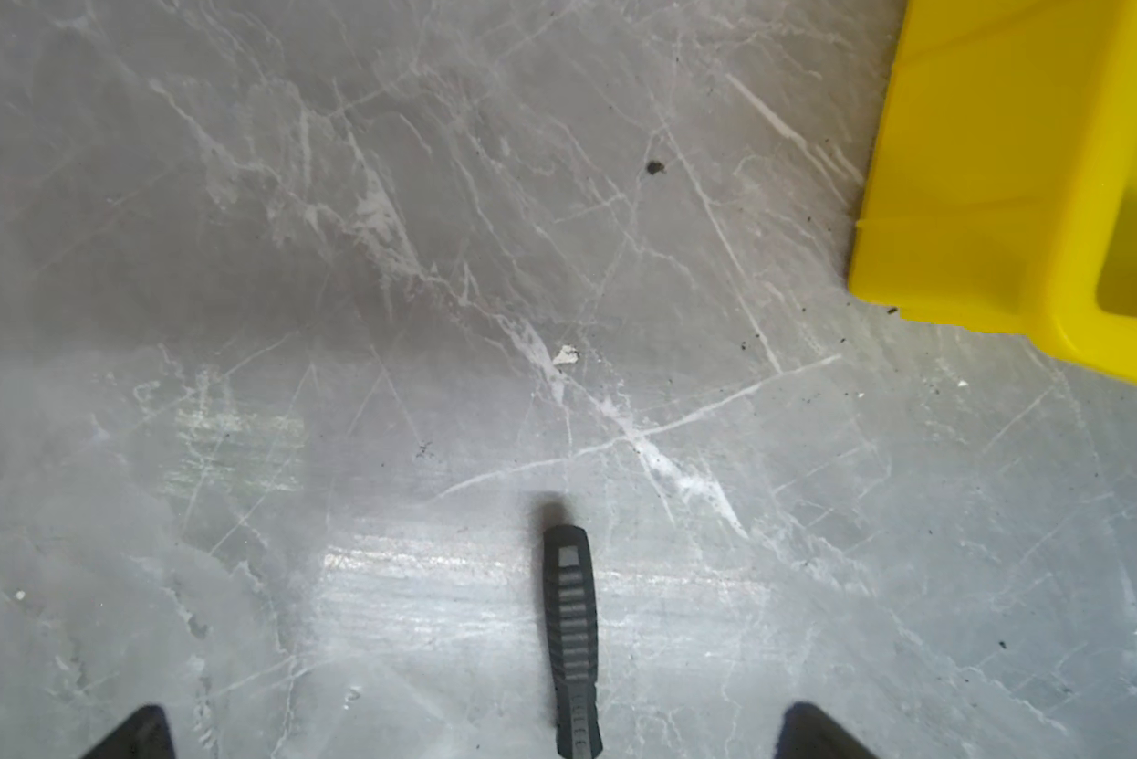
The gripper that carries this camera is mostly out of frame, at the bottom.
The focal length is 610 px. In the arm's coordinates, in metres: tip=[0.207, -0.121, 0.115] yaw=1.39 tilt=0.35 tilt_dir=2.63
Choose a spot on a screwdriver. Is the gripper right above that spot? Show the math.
Screwdriver: pixel (574, 641)
Going straight down, the gripper lands at: (451, 513)
Offset right in the picture ≈ 0.037 m
Offset up in the picture ≈ -0.034 m
Picture right, in the arm's axes = (cos(yaw), sin(yaw)) = (cos(1.39), sin(1.39)) = (0.180, 0.984)
Picture up, in the arm's axes = (-sin(yaw), cos(yaw)) = (-0.984, 0.180)
Move = offset right * picture right + offset up * picture up = 0.037 * (0.180, 0.984) + (-0.034) * (-0.984, 0.180) = (0.040, 0.030) m
New position = tip + move = (0.207, -0.121) + (0.040, 0.030) = (0.247, -0.091) m
Distance to move = sqrt(0.040^2 + 0.030^2) = 0.050 m
Lined up (within 0.02 m)? 0.050 >= 0.02, so no
